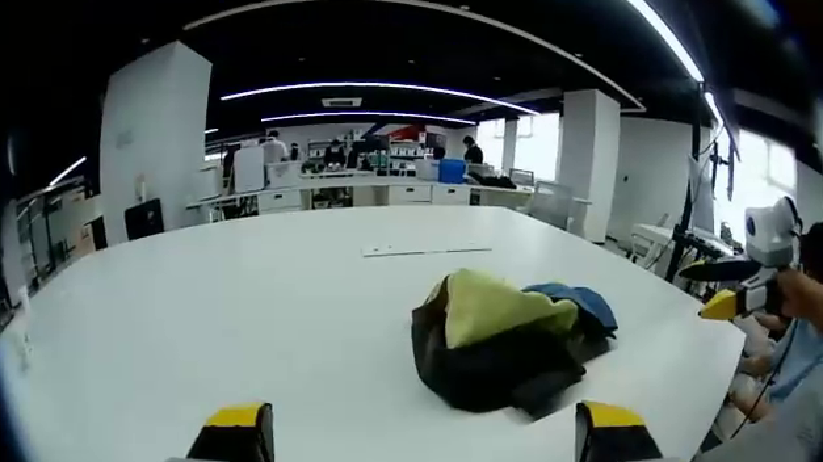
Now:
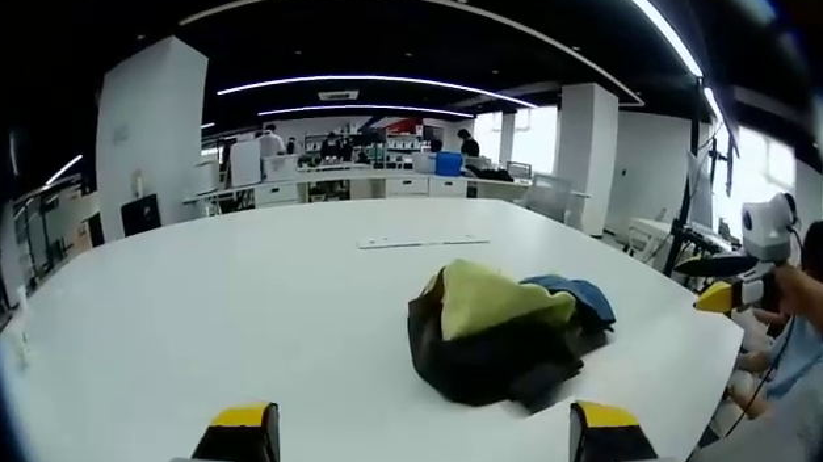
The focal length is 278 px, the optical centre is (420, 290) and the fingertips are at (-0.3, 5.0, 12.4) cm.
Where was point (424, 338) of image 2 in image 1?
[428, 345]
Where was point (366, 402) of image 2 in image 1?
[370, 407]
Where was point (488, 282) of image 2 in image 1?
[492, 291]
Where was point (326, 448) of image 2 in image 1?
[326, 450]
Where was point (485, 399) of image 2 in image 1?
[488, 406]
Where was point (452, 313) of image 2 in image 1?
[455, 321]
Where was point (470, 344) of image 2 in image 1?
[474, 352]
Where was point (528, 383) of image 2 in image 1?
[531, 390]
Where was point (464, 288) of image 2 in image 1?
[467, 296]
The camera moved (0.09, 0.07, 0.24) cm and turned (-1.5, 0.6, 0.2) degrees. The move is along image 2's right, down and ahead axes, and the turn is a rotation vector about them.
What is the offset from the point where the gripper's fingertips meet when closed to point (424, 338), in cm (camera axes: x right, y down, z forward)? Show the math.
Match in image 1: (428, 345)
Lens distortion: small
Corrected for the turn = (428, 345) rotated by (1.5, -0.6, -0.2) degrees = (425, 337)
Shift in x = 425 − 424 = 1 px, too small to triangulate
Depth by eye ≈ 25.1 cm
Right of the camera = (x − centre x) × depth / focal length = (424 − 420) × 25.1 / 278 = 0.4 cm
Down from the camera = (y − centre y) × depth / focal length = (338 − 290) × 25.1 / 278 = 4.3 cm
From the fingertips = (right, down, depth) − fingertips = (0.4, 4.3, 25.1) − (-0.3, 5.0, 12.4) = (0.7, -0.7, 12.7) cm
Is that point where the fingertips would close? no
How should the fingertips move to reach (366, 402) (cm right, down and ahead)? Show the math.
Match in image 1: (370, 407)
Lens distortion: small
Corrected for the turn = (370, 407) rotated by (1.5, -0.6, -0.2) degrees = (368, 399)
Shift in y = 399 − 402 = -3 px, too small to triangulate
Depth by eye ≈ 21.6 cm
Right of the camera ≈ -4.5 cm
Down from the camera ≈ 9.4 cm
From the fingertips = (right, down, depth) − fingertips = (-4.5, 9.4, 21.6) − (-0.3, 5.0, 12.4) = (-4.2, 4.4, 9.2) cm
Is that point where the fingertips would close? no
